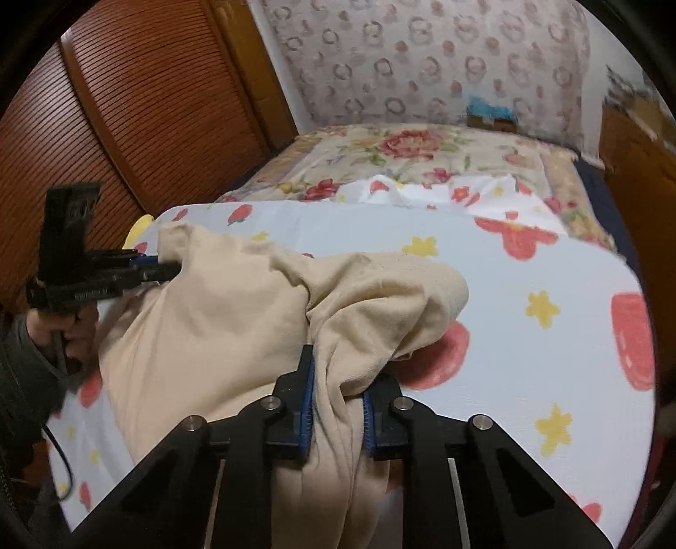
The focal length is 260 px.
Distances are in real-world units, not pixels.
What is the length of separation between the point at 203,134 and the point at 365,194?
33.54 inches

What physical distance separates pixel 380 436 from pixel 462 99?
1876 millimetres

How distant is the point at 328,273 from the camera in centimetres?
12.3

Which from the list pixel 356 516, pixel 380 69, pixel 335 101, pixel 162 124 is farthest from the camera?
pixel 335 101

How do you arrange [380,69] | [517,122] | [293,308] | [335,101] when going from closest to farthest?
[293,308], [517,122], [380,69], [335,101]

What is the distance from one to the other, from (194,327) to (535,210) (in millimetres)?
523

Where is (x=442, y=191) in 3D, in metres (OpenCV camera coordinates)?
(0.221, -0.213, 0.516)

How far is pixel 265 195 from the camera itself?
0.756 m

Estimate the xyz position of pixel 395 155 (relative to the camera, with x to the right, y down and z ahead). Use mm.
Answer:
(184, -447, 792)

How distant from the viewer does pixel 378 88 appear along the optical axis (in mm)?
1434

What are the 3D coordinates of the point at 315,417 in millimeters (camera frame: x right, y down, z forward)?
(-8, 42, 83)

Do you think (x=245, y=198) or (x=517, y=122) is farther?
(x=517, y=122)

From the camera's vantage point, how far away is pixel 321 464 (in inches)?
2.84

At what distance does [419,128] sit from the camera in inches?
37.14

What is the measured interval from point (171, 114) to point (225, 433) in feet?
3.619

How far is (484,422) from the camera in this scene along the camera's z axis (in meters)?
0.066

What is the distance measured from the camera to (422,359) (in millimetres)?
121

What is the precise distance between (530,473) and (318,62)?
2.203 metres

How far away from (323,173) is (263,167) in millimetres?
286

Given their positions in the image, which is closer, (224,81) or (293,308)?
(293,308)

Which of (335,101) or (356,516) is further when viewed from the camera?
(335,101)

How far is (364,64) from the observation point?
1324mm

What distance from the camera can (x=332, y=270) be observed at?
0.123 meters
